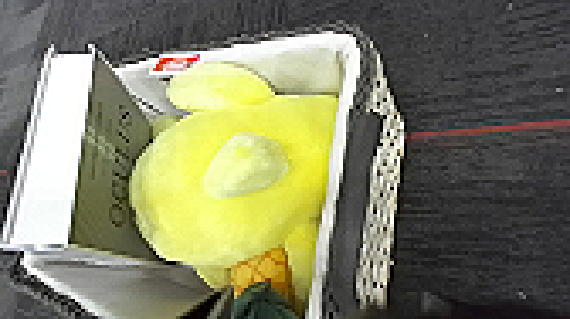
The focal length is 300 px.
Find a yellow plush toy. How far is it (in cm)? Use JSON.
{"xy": [229, 174], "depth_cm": 20.9}
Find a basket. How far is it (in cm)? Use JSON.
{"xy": [307, 45], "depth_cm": 24.6}
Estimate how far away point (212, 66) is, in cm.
29.3
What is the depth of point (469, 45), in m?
0.347
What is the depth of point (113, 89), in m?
0.282
